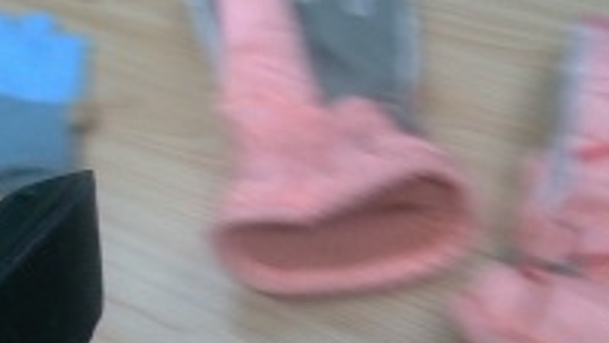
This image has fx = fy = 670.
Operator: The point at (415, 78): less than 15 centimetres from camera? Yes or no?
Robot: No.
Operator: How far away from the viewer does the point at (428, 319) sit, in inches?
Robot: 10.0 inches.
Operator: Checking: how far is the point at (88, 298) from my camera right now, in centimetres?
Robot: Estimated at 8.8 centimetres.
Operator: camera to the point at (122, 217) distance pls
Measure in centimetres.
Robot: Somewhere near 28.8 centimetres.
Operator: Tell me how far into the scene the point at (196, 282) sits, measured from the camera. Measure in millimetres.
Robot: The point at (196, 282) sits about 266 millimetres away.
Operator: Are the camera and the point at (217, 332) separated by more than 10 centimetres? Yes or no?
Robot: Yes.
